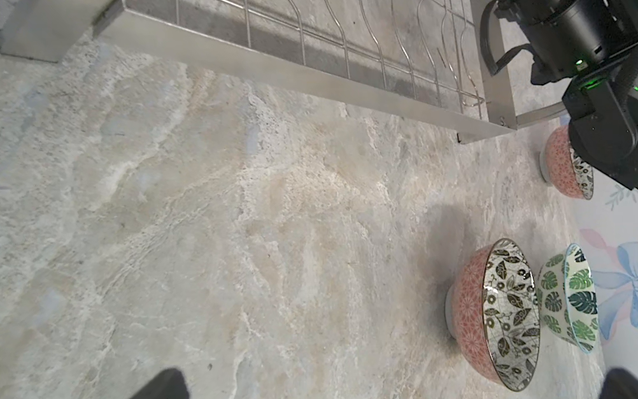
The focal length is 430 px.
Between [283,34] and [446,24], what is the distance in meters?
0.256

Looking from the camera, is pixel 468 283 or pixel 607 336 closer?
pixel 468 283

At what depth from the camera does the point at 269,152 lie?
11.17 inches

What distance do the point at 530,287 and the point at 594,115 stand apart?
198mm

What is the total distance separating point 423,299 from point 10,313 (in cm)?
27.6

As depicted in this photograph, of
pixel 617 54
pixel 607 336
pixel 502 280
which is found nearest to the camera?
pixel 617 54

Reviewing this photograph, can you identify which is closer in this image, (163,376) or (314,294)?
(163,376)

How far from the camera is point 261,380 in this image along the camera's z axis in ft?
0.863

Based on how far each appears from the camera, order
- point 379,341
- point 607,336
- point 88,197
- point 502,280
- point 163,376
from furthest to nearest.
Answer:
point 607,336
point 502,280
point 379,341
point 88,197
point 163,376

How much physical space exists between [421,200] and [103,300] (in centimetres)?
26.0

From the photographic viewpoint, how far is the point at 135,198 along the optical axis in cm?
22.9

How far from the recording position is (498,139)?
52.7 cm

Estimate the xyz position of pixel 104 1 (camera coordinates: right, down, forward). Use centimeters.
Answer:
(-7.5, -6.7, 16.3)

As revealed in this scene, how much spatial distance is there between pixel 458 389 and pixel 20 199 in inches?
13.76

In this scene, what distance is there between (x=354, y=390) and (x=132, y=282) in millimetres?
163

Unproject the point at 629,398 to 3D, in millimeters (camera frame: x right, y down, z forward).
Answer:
(60, 36, 78)

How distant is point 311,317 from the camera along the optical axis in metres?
0.291

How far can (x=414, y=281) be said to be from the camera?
0.367 meters

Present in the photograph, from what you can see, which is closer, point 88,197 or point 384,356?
point 88,197

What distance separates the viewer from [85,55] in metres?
0.220

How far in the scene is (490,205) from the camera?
1.591 ft

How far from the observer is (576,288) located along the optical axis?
54.8cm

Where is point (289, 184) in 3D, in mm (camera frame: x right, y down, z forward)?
(-17, -10, 291)
